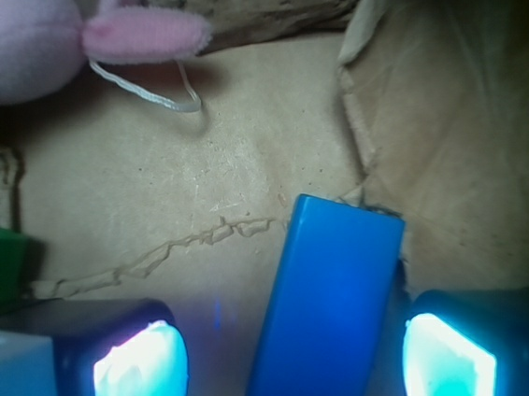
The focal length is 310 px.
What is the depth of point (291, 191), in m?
0.09
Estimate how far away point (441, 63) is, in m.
0.09
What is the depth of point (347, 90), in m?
0.09
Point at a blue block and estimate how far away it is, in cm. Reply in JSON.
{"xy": [324, 315], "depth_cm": 7.8}
